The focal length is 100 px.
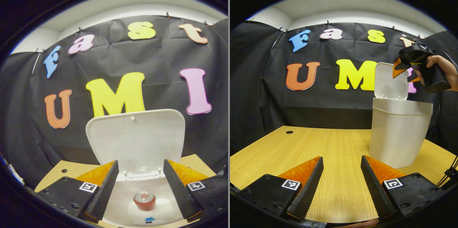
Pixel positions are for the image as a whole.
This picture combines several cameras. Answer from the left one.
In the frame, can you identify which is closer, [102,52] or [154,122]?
[154,122]

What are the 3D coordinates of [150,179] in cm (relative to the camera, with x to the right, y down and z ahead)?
(8.2, 19.5, 19.9)

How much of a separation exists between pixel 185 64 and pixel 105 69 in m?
0.474

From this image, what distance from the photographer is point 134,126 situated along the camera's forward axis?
7.02 inches

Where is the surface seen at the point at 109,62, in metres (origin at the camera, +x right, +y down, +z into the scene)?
(-0.052, -0.360, 0.553)

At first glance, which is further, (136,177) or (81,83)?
(81,83)

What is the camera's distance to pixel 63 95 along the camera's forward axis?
0.665 m

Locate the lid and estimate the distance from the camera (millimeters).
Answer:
[136,140], 187 millimeters

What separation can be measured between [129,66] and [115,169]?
22.45 inches

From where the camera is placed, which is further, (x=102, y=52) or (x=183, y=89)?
(x=102, y=52)

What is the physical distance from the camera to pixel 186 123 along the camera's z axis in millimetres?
454

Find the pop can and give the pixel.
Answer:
(144, 201)

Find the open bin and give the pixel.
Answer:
[127, 215]

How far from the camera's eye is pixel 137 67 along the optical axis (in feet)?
1.671

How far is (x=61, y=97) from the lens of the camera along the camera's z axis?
67.2cm

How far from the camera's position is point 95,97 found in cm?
59.9

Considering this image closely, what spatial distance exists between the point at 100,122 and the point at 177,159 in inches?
7.82

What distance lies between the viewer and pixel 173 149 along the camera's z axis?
17.6 centimetres

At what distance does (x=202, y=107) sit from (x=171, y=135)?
0.432 metres

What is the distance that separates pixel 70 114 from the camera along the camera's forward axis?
659 mm
